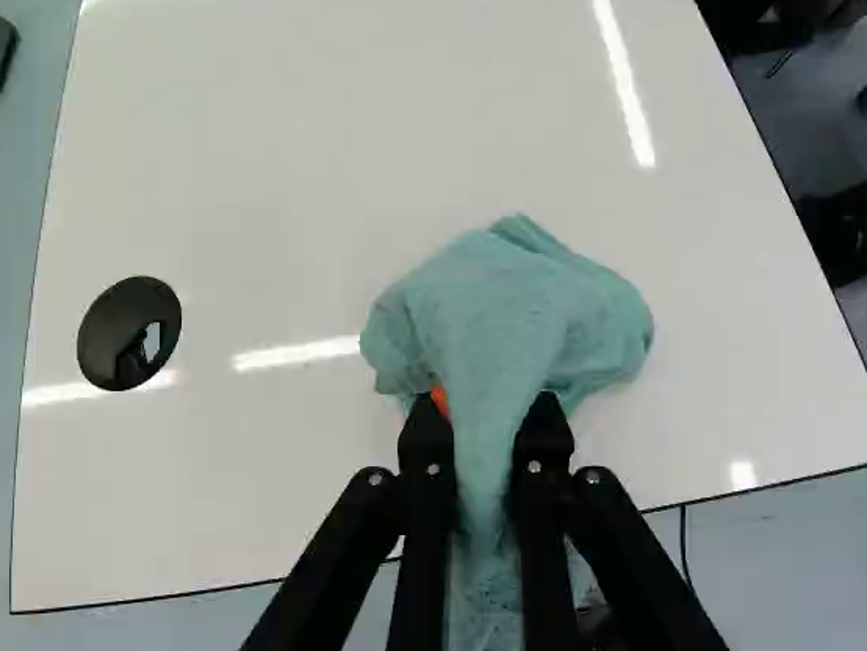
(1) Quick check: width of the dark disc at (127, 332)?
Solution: To grasp the dark disc at (127, 332), the gripper must open about 8.7 cm.
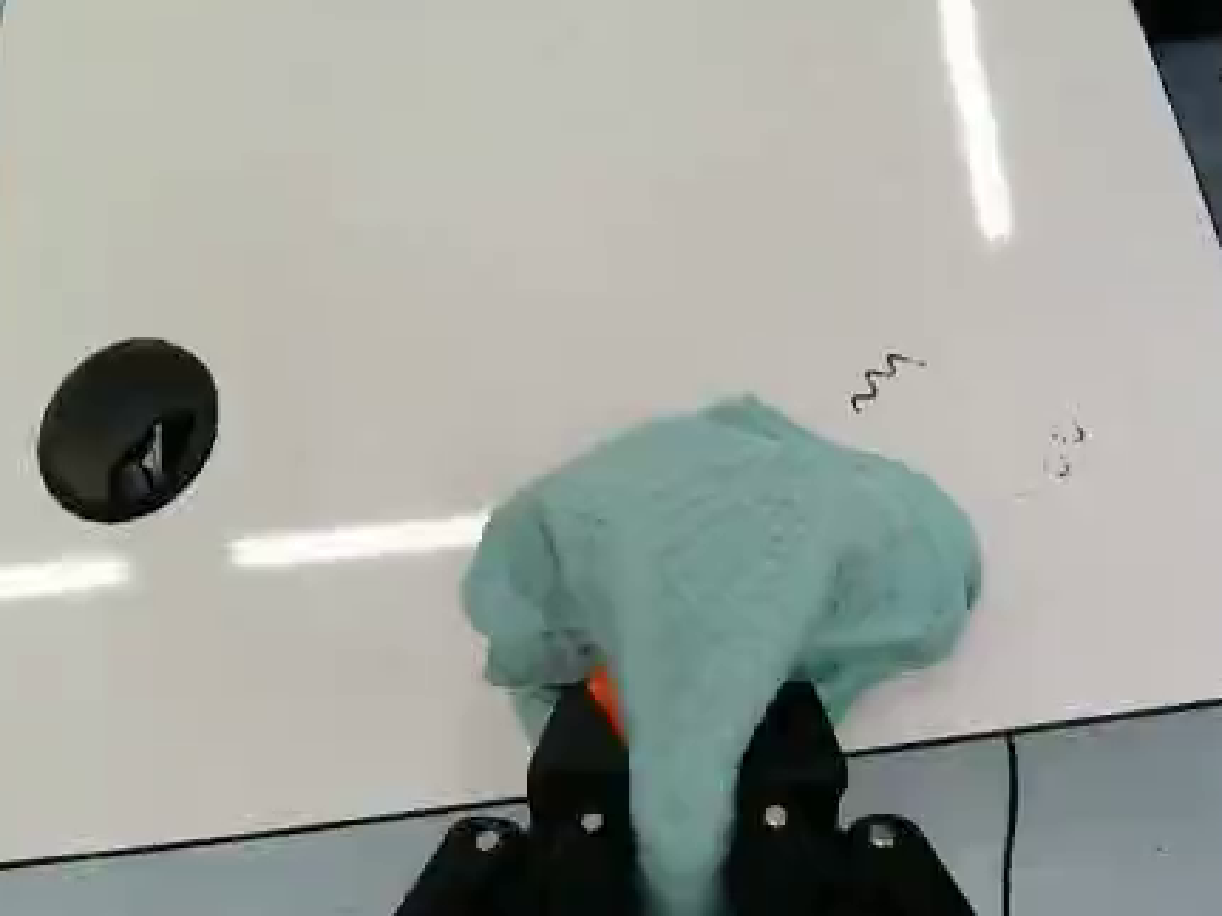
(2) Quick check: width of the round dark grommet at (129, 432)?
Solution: To grasp the round dark grommet at (129, 432), the gripper must open about 7.7 cm.
